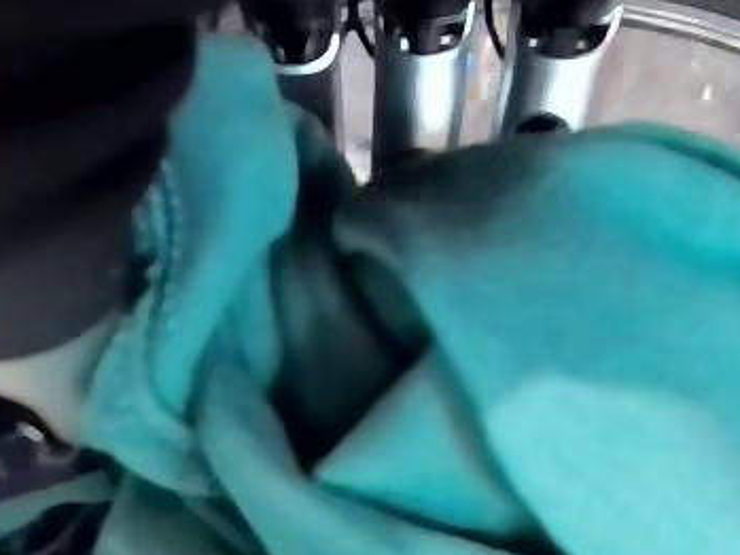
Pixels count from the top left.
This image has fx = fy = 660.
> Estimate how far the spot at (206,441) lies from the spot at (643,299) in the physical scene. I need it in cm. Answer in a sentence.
That's roughly 6.0 cm.
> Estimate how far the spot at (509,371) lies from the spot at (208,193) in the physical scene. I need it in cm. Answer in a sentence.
That's roughly 4.4 cm.
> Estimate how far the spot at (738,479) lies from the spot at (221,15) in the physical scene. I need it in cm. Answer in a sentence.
That's roughly 9.9 cm.
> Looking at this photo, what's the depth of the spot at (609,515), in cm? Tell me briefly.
Roughly 9.8 cm from the viewpoint.
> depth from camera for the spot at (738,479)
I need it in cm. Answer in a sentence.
It's about 9.7 cm away.
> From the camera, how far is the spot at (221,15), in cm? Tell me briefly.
Close to 8.7 cm.
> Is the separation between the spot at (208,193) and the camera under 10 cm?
Yes.
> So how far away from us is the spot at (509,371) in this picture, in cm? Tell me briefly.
Looks like 8.3 cm.
